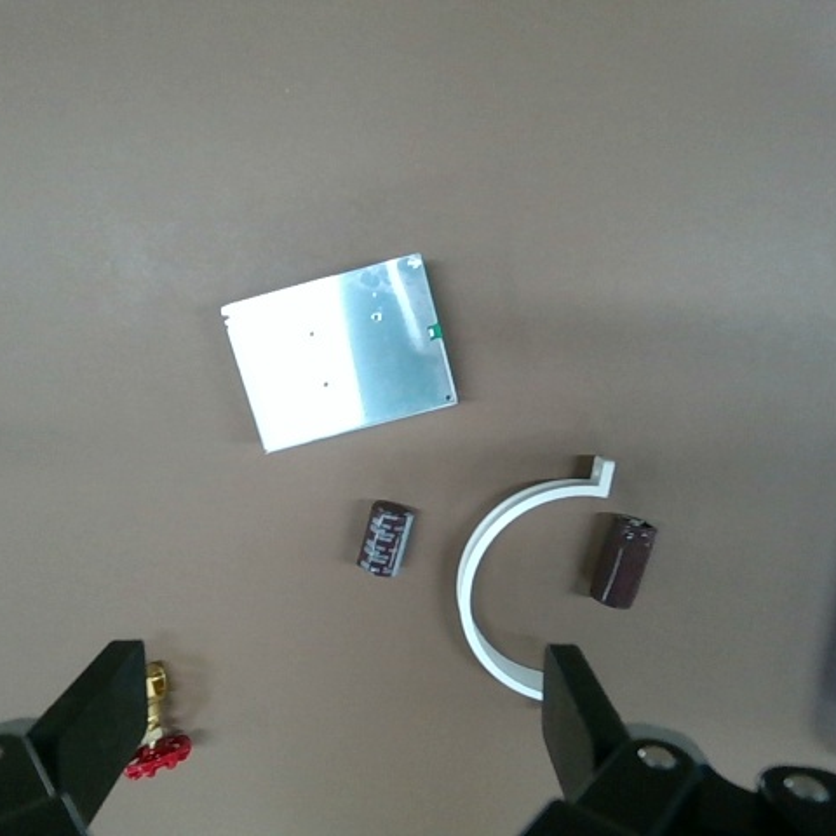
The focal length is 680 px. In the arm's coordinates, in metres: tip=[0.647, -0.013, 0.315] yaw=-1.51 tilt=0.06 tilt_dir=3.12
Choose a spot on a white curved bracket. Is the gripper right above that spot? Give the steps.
White curved bracket: pixel (518, 678)
Going straight down, the gripper lands at: (375, 445)
Error right in the picture ≈ 0.101 m
Error up in the picture ≈ -0.170 m
Picture right, in the arm's axes = (cos(yaw), sin(yaw)) = (cos(-1.51), sin(-1.51)) = (0.061, -0.998)
Picture up, in the arm's axes = (-sin(yaw), cos(yaw)) = (0.998, 0.061)
Move = error right × picture right + error up × picture up = 0.101 × (0.061, -0.998) + (-0.170) × (0.998, 0.061) = (-0.163, -0.111) m
Goal = tip + move = (0.647, -0.013) + (-0.163, -0.111) = (0.484, -0.124) m
Length of the move = √((-0.163)² + (-0.111)²) = 0.197 m
Lined up (within 0.02 m)? 0.197 ≥ 0.02, so no
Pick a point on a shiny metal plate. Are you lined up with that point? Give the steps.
Shiny metal plate: pixel (337, 352)
Going straight down, the gripper lands at: (375, 445)
Error right in the picture ≈ -0.022 m
Error up in the picture ≈ 0.068 m
Picture right, in the arm's axes = (cos(yaw), sin(yaw)) = (cos(-1.51), sin(-1.51)) = (0.061, -0.998)
Picture up, in the arm's axes = (-sin(yaw), cos(yaw)) = (0.998, 0.061)
Move = error right × picture right + error up × picture up = -0.022 × (0.061, -0.998) + 0.068 × (0.998, 0.061) = (0.067, 0.026) m
Goal = tip + move = (0.647, -0.013) + (0.067, 0.026) = (0.714, 0.013) m
Length of the move = √(0.067² + 0.026²) = 0.072 m
Lined up (within 0.02 m)? 0.072 ≥ 0.02, so no
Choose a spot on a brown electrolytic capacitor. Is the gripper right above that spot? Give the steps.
Brown electrolytic capacitor: pixel (631, 539)
Going straight down, the gripper lands at: (375, 445)
Error right in the picture ≈ 0.175 m
Error up in the picture ≈ -0.064 m
Picture right, in the arm's axes = (cos(yaw), sin(yaw)) = (cos(-1.51), sin(-1.51)) = (0.061, -0.998)
Picture up, in the arm's axes = (-sin(yaw), cos(yaw)) = (0.998, 0.061)
Move = error right × picture right + error up × picture up = 0.175 × (0.061, -0.998) + (-0.064) × (0.998, 0.061) = (-0.053, -0.179) m
Goal = tip + move = (0.647, -0.013) + (-0.053, -0.179) = (0.594, -0.192) m
Length of the move = √((-0.053)² + (-0.179)²) = 0.187 m
Lined up (within 0.02 m)? 0.187 ≥ 0.02, so no
